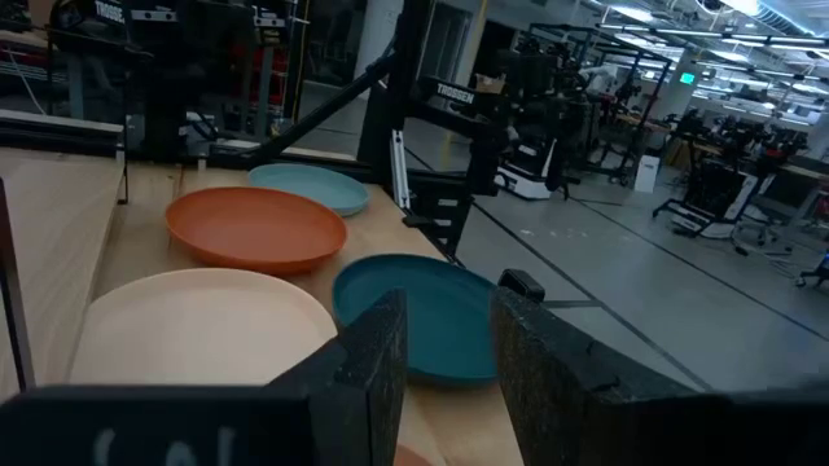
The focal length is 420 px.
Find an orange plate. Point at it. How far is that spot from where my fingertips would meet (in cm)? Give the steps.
Where the fingertips would meet: pixel (456, 310), depth ≈ 11.0 cm
Orange plate: pixel (254, 228), depth ≈ 54.0 cm
Ahead = object depth - fingertip depth = 54.0 - 11.0 = 43.0 cm
Right of the fingertips ≈ -22.0 cm
Down from the fingertips ≈ -3.1 cm
Distance = sqrt(ahead^2 + right^2 + down^2) = sqrt(43.0^2 + (-22.0)^2 + (-3.1)^2) = 48.4 cm
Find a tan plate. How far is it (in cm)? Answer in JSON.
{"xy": [200, 325], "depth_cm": 35.7}
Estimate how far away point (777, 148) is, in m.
4.390
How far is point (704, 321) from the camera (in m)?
2.965
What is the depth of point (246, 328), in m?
0.370
